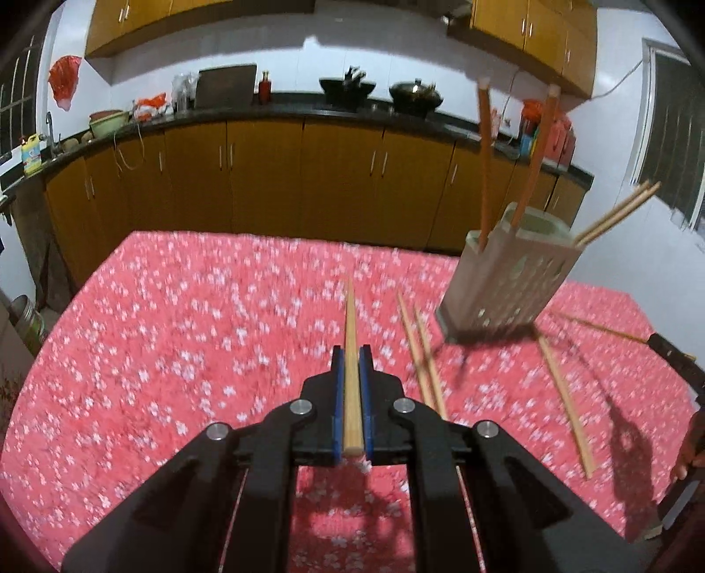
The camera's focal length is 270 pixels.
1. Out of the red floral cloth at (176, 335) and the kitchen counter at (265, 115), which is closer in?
red floral cloth
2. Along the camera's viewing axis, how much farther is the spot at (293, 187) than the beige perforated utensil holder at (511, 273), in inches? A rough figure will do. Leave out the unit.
42
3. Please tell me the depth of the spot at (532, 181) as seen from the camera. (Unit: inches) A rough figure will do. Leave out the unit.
6
